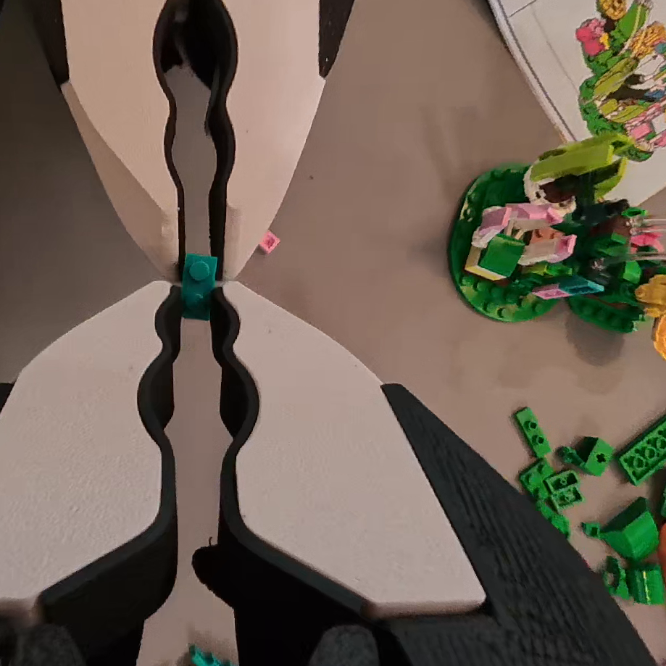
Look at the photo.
Report the depth value at the partly built green model at (x=559, y=254). Tell me briefly.
27.4 cm, roughly.
i need the depth for the spot at (x=239, y=510)
Tell me briefly.
Depth: 7.4 cm.
Camera-to-spot at (x=515, y=179) range? Answer in a sentence.
It's about 31.0 cm away.
Distance of the partly built green model at (x=559, y=254) relative to the spot at (x=239, y=510)? Tell me briefly.
Roughly 23.1 cm in a straight line.
Which has more distance from the camera: the spot at (x=67, y=311) or the spot at (x=572, y=30)? Answer in a sentence.
It's the spot at (x=572, y=30).
What is the Euclidean distance between the spot at (x=572, y=30) and the spot at (x=515, y=179)? Tell me briefly.
Looks like 8.8 cm.
From the viewpoint of this shot, is the spot at (x=433, y=185) under 16 cm away?
Nope.
What's the as-the-crow-flies distance from the spot at (x=238, y=205) to the spot at (x=67, y=311)? Answer in a sentence.
I get 13.6 cm.
